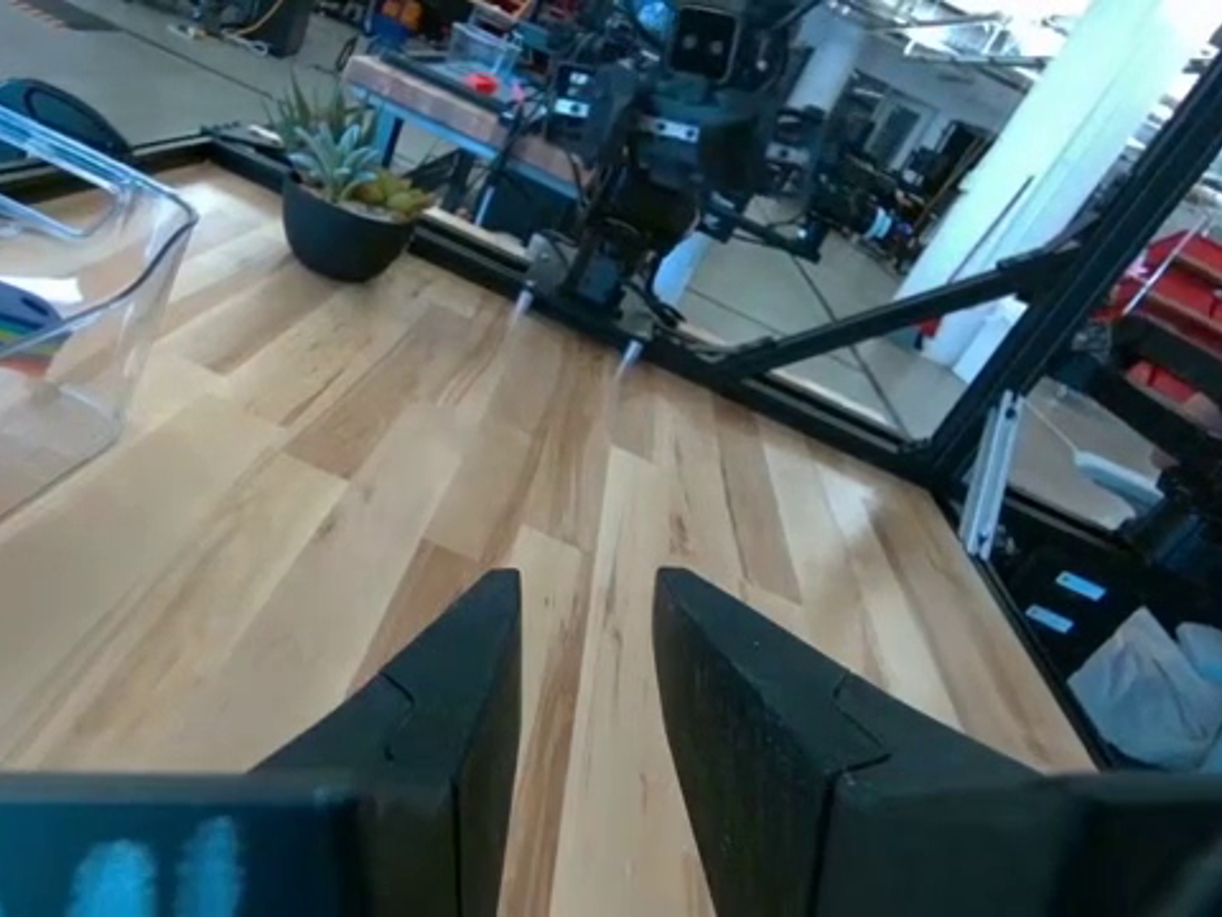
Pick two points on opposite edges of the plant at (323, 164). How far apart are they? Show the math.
True size ≈ 5.8 cm
Endpoints: (294, 164), (375, 164)
Apparent size = 375 - 294 = 81 px
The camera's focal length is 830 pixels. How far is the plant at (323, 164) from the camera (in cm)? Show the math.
Distance from the camera = focal length × true size / apparent size = 830 × 5.8 / 81 = 59.4 cm
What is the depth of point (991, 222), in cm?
379.4
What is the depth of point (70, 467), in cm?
34.4
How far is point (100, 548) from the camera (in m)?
0.313
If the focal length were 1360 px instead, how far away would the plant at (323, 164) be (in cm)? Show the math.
Distance from the camera = focal length × true size / apparent size = 1360 × 5.8 / 81 = 97.4 cm
